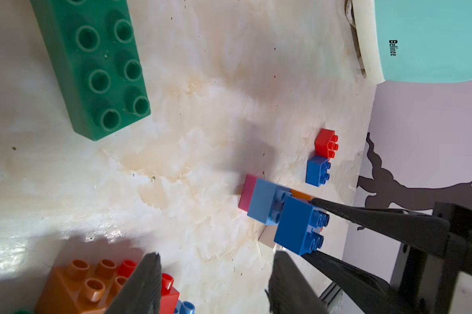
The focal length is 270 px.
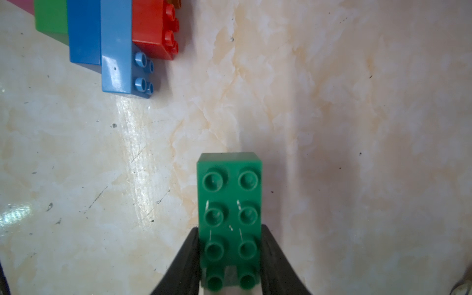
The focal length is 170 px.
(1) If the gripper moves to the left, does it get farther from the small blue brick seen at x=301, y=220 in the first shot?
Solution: Yes
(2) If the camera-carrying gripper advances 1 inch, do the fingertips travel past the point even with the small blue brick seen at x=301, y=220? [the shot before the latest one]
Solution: No
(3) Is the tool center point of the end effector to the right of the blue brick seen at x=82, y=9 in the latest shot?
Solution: Yes
